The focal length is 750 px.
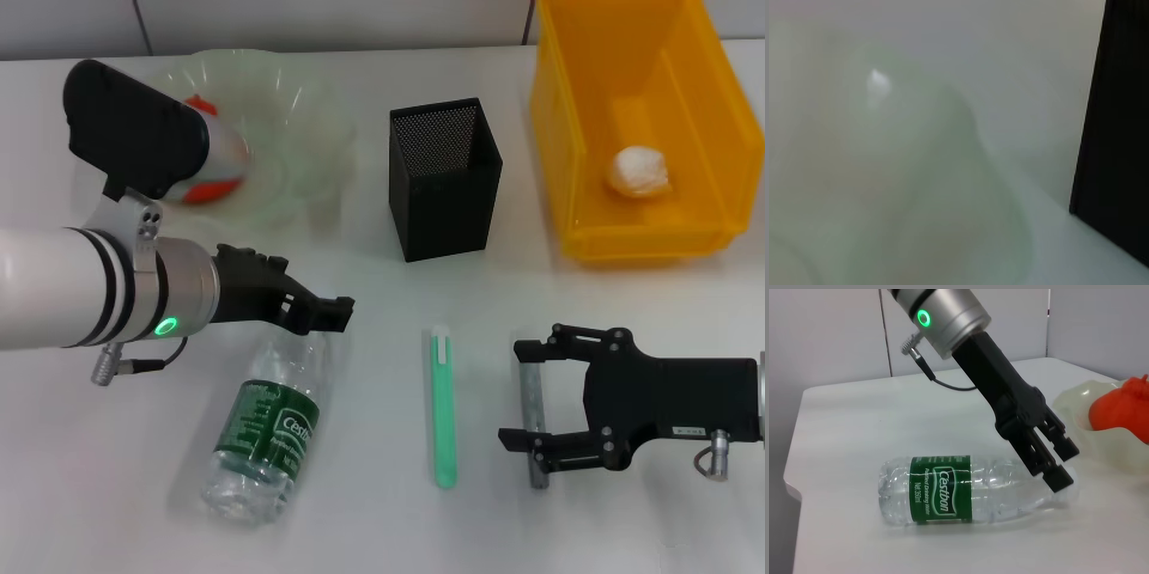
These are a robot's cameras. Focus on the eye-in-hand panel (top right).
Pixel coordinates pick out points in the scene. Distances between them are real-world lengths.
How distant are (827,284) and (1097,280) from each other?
0.323ft

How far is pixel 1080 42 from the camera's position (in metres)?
0.371

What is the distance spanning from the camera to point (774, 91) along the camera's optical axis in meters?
0.299

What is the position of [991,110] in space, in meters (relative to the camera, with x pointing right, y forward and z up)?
(0.014, 0.337, 0.015)

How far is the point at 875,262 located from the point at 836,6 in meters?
0.157

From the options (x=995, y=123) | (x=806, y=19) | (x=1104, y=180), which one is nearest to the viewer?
(x=1104, y=180)

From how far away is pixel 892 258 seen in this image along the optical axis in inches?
10.95

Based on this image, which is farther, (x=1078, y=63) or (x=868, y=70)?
(x=1078, y=63)

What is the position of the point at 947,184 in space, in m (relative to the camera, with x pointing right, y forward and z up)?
(-0.004, 0.274, -0.015)

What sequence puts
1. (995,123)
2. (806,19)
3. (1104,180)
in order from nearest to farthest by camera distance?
(1104,180)
(995,123)
(806,19)

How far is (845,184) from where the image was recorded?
0.976 ft

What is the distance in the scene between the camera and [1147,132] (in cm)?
23.7

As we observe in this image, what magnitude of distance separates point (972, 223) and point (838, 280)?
5.3 cm

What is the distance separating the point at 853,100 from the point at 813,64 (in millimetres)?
19

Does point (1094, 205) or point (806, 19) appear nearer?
point (1094, 205)

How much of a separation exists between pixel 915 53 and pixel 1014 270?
0.138m

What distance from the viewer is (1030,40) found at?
37.2 centimetres

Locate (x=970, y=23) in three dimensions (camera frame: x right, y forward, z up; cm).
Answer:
(0.6, 38.0, 6.0)

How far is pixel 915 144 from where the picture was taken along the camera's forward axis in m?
0.284

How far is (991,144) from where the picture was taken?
1.058 ft

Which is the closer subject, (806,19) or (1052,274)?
(1052,274)

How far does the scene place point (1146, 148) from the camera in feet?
0.792

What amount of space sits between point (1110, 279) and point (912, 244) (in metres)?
0.075
